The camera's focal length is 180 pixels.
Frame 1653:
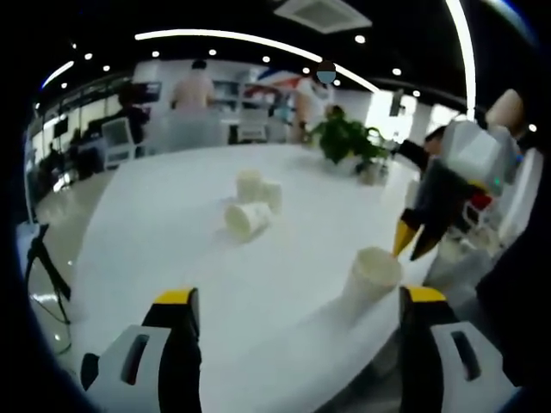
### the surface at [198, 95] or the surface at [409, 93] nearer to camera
The surface at [198, 95]

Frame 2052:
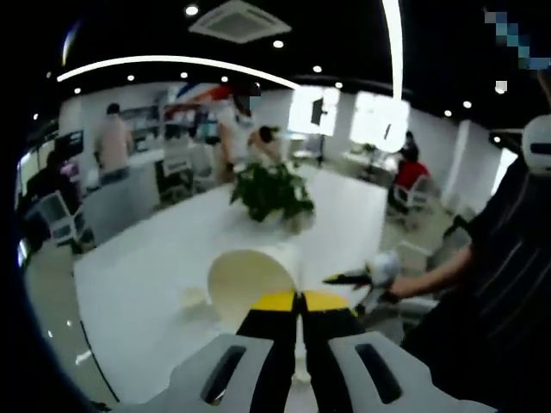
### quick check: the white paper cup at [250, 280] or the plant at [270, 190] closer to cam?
The white paper cup

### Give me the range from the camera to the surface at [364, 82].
360.8 centimetres

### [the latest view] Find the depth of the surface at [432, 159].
405.7 centimetres

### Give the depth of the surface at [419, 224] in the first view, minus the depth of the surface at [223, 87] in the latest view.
-437.4 centimetres

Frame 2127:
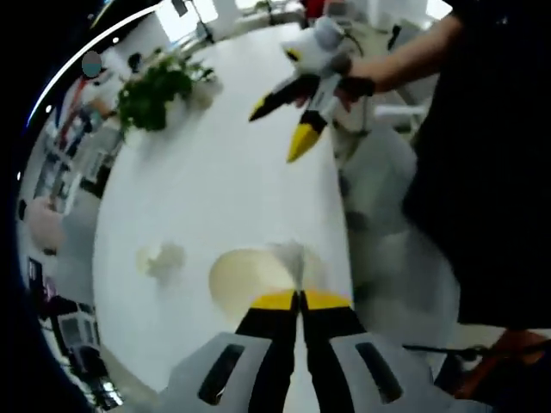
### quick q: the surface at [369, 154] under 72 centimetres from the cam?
Yep

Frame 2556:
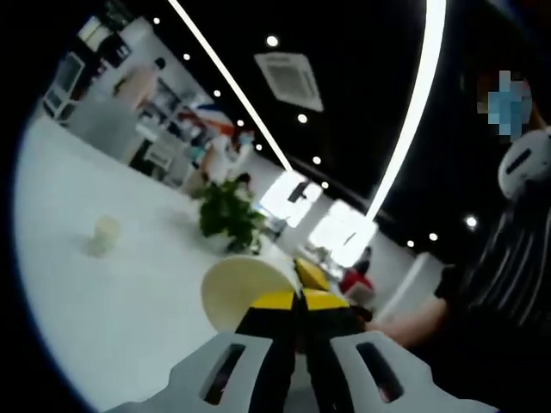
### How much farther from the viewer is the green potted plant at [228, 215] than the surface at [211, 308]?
59.8 centimetres

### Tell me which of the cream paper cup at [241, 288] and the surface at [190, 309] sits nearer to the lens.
The cream paper cup at [241, 288]

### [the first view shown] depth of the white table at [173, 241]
31.9 centimetres

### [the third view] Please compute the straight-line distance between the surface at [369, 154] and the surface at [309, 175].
14.4 centimetres

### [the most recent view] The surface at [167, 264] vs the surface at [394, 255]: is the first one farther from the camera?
Nope

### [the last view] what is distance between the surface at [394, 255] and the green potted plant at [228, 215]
507.6 centimetres

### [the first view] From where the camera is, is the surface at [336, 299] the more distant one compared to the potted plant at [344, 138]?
Nope

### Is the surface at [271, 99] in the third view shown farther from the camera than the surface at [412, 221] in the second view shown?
Nope

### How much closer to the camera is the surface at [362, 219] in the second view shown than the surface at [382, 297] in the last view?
302.0 centimetres

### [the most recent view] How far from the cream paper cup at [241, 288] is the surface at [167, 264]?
49.7 centimetres

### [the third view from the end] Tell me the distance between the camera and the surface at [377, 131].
461.6 centimetres

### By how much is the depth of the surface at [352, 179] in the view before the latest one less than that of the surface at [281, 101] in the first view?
441.6 centimetres

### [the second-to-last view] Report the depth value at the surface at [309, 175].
39.6 centimetres

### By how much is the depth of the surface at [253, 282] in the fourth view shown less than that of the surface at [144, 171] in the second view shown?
187.3 centimetres

